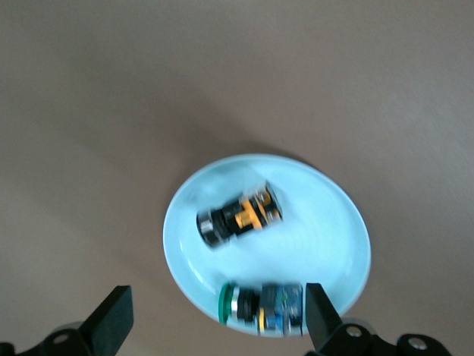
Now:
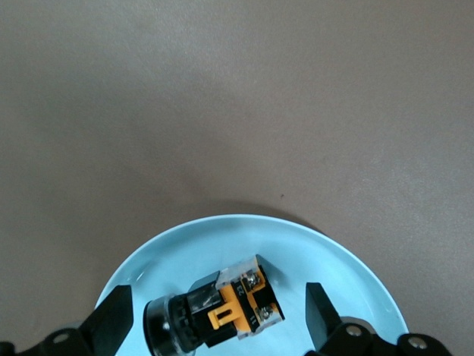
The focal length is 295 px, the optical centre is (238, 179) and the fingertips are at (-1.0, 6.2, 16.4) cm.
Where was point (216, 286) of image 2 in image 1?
[240, 202]
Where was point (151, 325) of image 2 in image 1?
[201, 224]
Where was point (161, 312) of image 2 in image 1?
[206, 217]
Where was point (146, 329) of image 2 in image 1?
[199, 227]
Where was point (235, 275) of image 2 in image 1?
[251, 195]
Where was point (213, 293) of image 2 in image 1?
[238, 206]
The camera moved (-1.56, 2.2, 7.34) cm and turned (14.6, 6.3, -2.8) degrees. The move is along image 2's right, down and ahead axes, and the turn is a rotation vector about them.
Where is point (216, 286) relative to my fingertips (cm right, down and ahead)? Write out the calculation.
In image 1: (240, 202)
Lens distortion: small
With the camera's turn undone = (240, 202) rotated by (-14.6, -6.3, 2.8) degrees = (203, 281)
Parallax in x = 203 − 216 = -13 px
Pixels from centre = 203 − 238 = -35 px
Depth = (focal length × move right − pixels from centre × move ahead) / parallax = (295 × (-1.56) − (-35) × 7.34) / (-13) = (-460.2 − (-256.9)) / (-13) = -203.3 / (-13) = 15.6 cm
Right of the camera = (x − centre x) × depth / focal length = (216 − 238) × 15.6 / 295 = -1.2 cm
Down from the camera = (y − centre y) × depth / focal length = (286 − 179) × 15.6 / 295 = 5.7 cm
Offset = (right, down, depth) − fingertips = (-1.2, 5.7, 15.6) − (-1.0, 6.2, 16.4) = (-0.2, -0.5, -0.8) cm
Would closing now pinch that exact spot? yes
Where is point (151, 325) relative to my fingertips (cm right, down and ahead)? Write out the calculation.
In image 1: (201, 224)
Lens distortion: small
With the camera's turn undone = (201, 224) rotated by (-14.6, -6.3, 2.8) degrees = (159, 305)
Parallax in y = 305 − 325 = -20 px
Pixels from centre = 305 − 179 = 126 px
Depth = (focal length × move down − pixels from centre × move ahead) / parallax = (295 × 2.2 − 126 × 7.34) / (-20) = (649 − 924.84) / (-20) = -275.84 / (-20) = 13.8 cm
Right of the camera = (x − centre x) × depth / focal length = (151 − 238) × 13.8 / 295 = -4.1 cm
Down from the camera = (y − centre y) × depth / focal length = (325 − 179) × 13.8 / 295 = 6.8 cm
Offset = (right, down, depth) − fingertips = (-4.1, 6.8, 13.8) − (-1.0, 6.2, 16.4) = (-3.1, 0.6, -2.6) cm
Would closing now pinch that exact spot? maybe
